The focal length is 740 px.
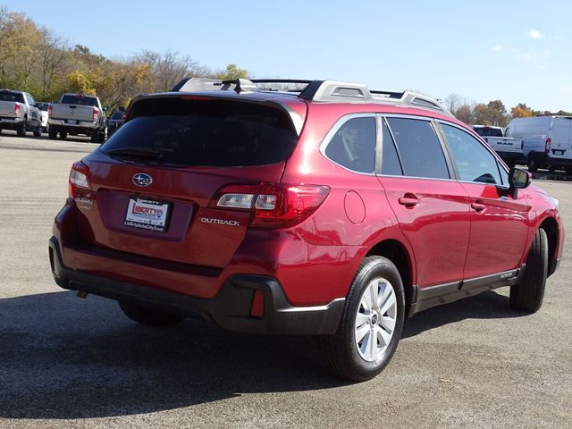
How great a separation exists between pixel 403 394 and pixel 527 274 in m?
2.76

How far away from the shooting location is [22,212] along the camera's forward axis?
34.8 feet

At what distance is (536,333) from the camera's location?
6.12 meters

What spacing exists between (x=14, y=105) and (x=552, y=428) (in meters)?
28.8

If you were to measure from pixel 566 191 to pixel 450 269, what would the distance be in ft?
63.0

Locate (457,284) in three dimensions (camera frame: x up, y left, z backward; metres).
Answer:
(-0.53, -1.30, -5.57)

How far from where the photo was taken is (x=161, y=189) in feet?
13.9

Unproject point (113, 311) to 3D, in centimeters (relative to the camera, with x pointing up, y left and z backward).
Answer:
(-79, 140, -596)

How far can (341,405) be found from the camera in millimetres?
4211

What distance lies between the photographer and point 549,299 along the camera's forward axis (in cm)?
745

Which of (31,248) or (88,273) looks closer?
(88,273)

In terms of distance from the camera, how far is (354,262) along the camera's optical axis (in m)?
4.35

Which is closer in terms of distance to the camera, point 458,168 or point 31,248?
point 458,168

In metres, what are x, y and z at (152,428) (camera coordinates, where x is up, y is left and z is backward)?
(-1.08, 0.67, -3.71)

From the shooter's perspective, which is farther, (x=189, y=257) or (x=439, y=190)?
(x=439, y=190)

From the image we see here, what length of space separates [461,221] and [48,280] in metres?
3.78

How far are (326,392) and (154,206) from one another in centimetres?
151

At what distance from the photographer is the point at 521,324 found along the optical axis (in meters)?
6.42

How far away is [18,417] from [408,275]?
2.60 metres

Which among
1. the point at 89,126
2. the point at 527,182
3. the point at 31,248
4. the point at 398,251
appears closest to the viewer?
the point at 398,251

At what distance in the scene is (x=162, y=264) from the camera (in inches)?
166

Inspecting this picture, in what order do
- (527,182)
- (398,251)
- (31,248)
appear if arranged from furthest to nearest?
(31,248), (527,182), (398,251)

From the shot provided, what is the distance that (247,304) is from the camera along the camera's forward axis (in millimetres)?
4004
